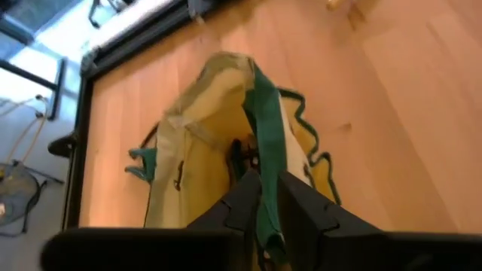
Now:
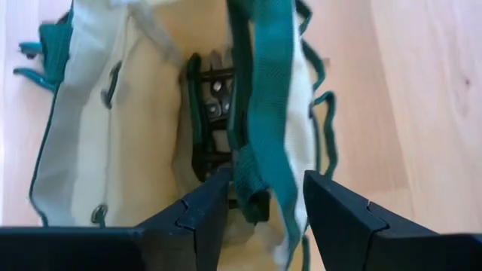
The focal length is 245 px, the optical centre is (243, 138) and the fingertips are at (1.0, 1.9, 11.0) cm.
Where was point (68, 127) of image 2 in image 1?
[157, 205]
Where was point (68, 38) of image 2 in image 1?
[155, 154]
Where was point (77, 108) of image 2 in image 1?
[161, 193]
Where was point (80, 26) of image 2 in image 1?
[160, 147]
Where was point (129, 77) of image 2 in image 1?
[189, 168]
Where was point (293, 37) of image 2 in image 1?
[283, 123]
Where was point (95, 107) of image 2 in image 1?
[170, 191]
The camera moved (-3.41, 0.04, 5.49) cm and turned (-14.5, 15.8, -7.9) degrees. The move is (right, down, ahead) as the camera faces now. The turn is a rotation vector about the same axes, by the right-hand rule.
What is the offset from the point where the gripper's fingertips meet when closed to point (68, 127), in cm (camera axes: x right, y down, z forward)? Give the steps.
In image 1: (157, 205)
Lens distortion: small
Corrected for the turn = (157, 205) rotated by (14.5, -15.8, 7.9) degrees = (70, 128)
Shift in x = 70 − 68 = 2 px, too small to triangulate
Depth ≈ 10.4 cm
Right of the camera = (x − centre x) × depth / focal length = (68 − 243) × 10.4 / 245 = -7.4 cm
Down from the camera = (y − centre y) × depth / focal length = (127 − 138) × 10.4 / 245 = -0.5 cm
From the fingertips = (right, down, depth) − fingertips = (-7.4, -0.5, 10.4) − (1.0, 1.9, 11.0) = (-8.4, -2.4, -0.6) cm
Would closing now pinch that exact spot? no
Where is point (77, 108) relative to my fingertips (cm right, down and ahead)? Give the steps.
In image 1: (161, 193)
Lens distortion: small, but the parallax is too slight for a reliable depth
Depth ≈ 10.7 cm
Right of the camera ≈ -7.4 cm
Down from the camera ≈ -1.3 cm
From the fingertips = (right, down, depth) − fingertips = (-7.4, -1.3, 10.7) − (1.0, 1.9, 11.0) = (-8.4, -3.2, -0.3) cm
Would closing now pinch that exact spot? no
